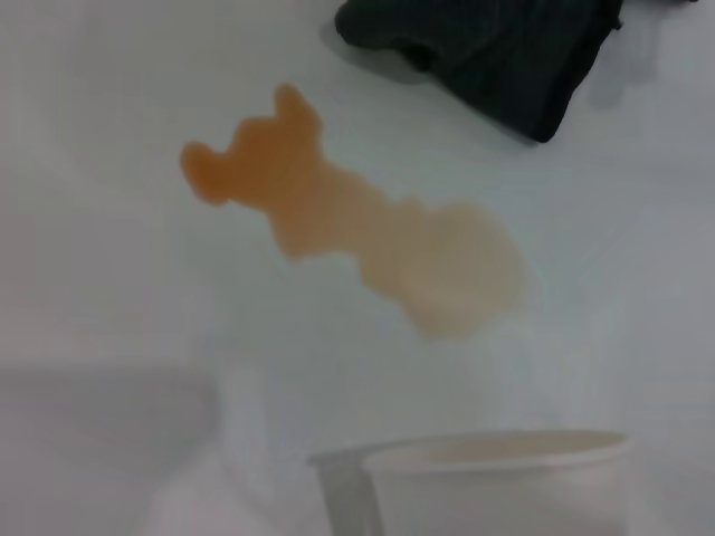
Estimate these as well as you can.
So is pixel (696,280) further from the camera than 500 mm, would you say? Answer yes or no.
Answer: No
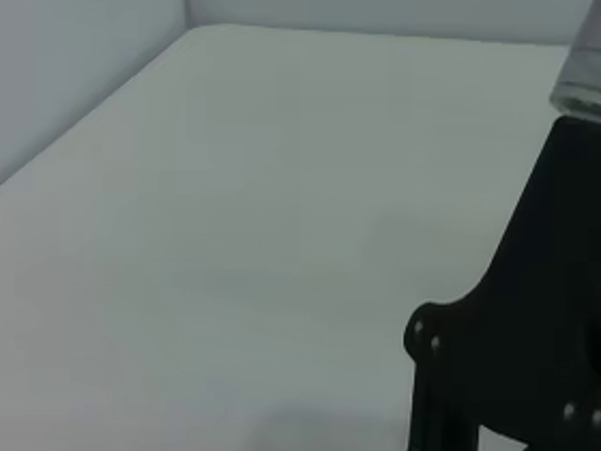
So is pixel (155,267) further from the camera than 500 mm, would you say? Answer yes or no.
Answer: Yes
